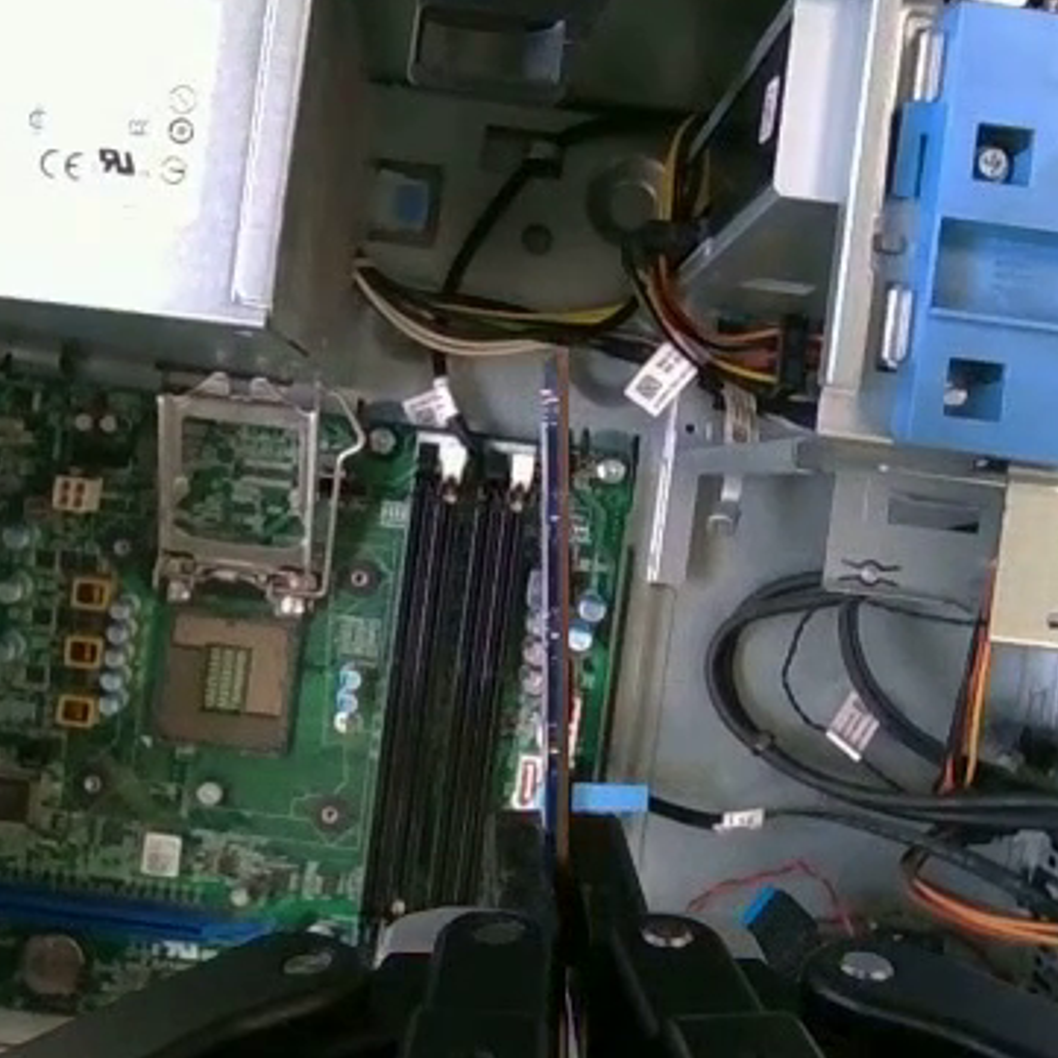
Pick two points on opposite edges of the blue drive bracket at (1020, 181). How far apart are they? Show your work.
True span ≈ 8.1 cm
Opposite edges: (986, 454), (1042, 12)
Apparent span = √((1042 - 986)² + (454 - 12)²) = 446 px
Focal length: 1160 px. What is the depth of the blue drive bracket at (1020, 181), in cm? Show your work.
Depth = focal length · true span / apparent span = 1160 · 8.1 / 446 = 21.1 cm
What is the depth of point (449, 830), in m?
0.358
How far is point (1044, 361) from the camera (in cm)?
20.9
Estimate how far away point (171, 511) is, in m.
0.350
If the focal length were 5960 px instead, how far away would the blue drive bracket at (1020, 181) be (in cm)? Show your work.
Depth = focal length · true span / apparent span = 5960 · 8.1 / 446 = 108.2 cm
